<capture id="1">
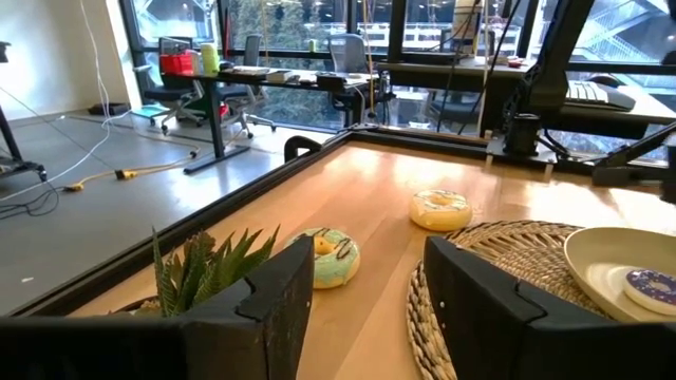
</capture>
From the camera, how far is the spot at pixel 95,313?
30.0 cm
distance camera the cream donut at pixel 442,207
44.2 cm
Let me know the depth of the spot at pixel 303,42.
375.0 cm
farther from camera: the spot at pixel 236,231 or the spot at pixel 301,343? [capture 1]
The spot at pixel 236,231
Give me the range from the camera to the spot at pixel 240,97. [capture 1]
391.2 cm
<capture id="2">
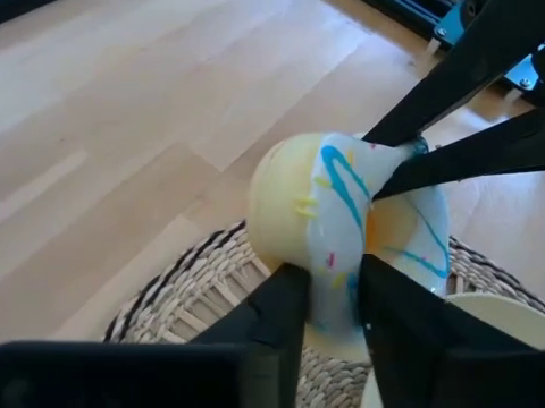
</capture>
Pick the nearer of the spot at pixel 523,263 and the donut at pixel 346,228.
The donut at pixel 346,228
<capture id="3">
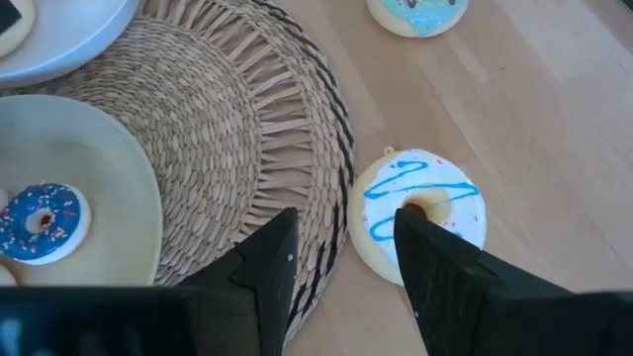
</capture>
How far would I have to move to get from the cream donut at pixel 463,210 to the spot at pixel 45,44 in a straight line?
33.2 cm
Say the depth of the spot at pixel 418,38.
26.4 cm
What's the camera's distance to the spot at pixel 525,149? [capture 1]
67.9 cm
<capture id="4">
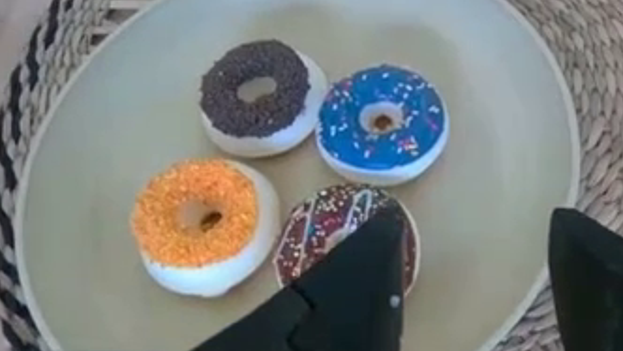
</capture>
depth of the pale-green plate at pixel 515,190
21.1 cm
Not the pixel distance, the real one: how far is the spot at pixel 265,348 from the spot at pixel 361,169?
15.4 cm
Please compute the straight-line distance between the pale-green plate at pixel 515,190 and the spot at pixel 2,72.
24.8 cm
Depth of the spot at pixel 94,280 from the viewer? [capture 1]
32.3 cm
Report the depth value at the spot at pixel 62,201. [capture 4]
24.0 cm
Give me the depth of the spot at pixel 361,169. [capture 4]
21.3 cm
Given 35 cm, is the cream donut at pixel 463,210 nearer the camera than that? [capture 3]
Yes
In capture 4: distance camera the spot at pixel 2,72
31.7 cm
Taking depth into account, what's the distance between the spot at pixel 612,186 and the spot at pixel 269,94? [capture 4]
13.5 cm
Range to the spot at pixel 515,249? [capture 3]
21.0 cm
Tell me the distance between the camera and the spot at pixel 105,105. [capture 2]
30.8 cm
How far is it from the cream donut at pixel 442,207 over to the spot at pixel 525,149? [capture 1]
35.2 cm
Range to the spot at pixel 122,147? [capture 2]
29.1 cm
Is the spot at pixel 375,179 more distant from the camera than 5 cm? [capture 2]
Yes
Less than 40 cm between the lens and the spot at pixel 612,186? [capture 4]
Yes
